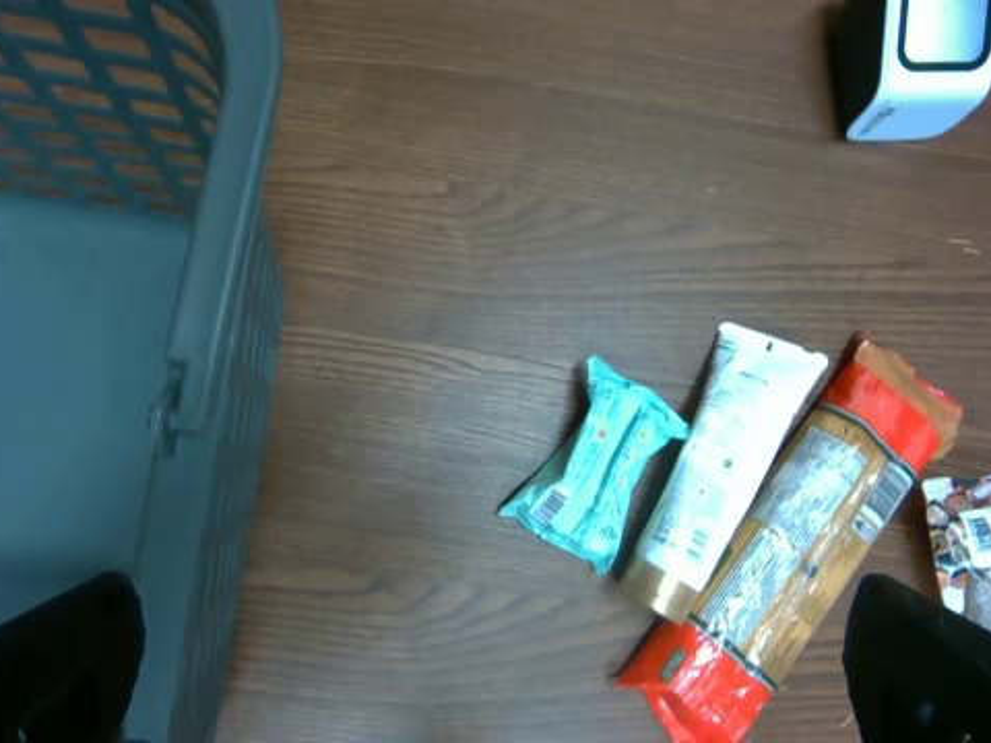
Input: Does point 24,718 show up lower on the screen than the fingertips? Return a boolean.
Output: True
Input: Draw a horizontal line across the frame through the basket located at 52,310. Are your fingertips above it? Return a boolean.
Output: False
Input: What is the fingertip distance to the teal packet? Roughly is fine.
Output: About 352 mm
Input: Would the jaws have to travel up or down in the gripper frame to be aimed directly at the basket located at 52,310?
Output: Down
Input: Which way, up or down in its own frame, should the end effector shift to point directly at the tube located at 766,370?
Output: Down
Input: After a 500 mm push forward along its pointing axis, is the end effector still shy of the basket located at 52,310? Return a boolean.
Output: False
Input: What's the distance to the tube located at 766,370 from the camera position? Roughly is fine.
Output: About 466 mm
